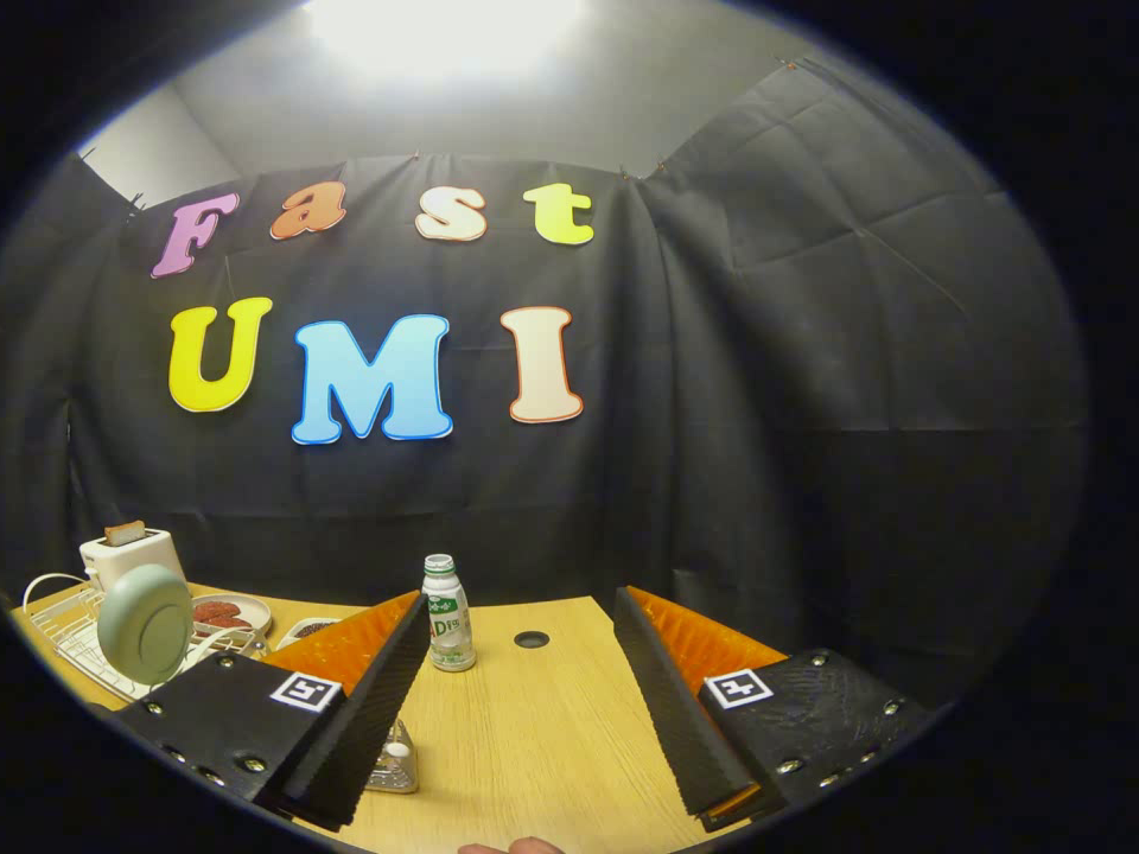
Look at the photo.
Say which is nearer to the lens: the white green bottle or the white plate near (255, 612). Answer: the white green bottle
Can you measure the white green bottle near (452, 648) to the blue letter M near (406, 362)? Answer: 24.4in
